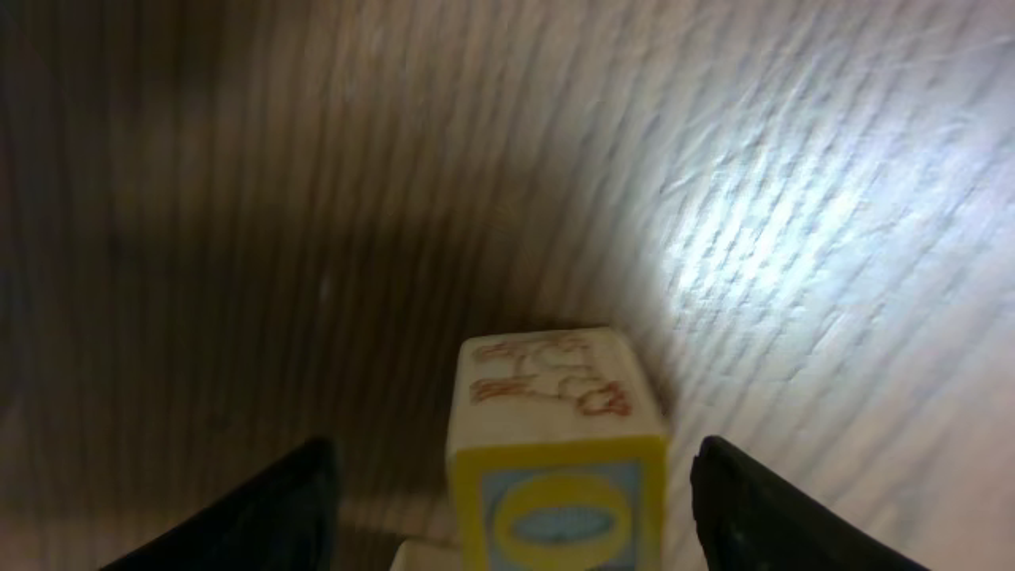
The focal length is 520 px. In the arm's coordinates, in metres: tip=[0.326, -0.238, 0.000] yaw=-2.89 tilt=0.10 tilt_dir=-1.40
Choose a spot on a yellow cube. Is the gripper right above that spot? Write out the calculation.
Yellow cube: at (559, 429)
Going straight down, the gripper lands at: (506, 468)
Offset right in the picture ≈ 0.008 m
Offset up in the picture ≈ 0.022 m
Picture right, in the arm's axes = (cos(yaw), sin(yaw)) = (cos(-2.89), sin(-2.89)) = (-0.969, -0.249)
Picture up, in the arm's axes = (-sin(yaw), cos(yaw)) = (0.249, -0.969)
Move = offset right · picture right + offset up · picture up = 0.008 · (-0.969, -0.249) + 0.022 · (0.249, -0.969) = (-0.002, -0.023) m
New position = tip + move = (0.326, -0.238) + (-0.002, -0.023) = (0.324, -0.261) m
Length of the move = √((-0.002)² + (-0.023)²) = 0.023 m
Lined up (within 0.02 m)? 0.023 ≥ 0.02, so no
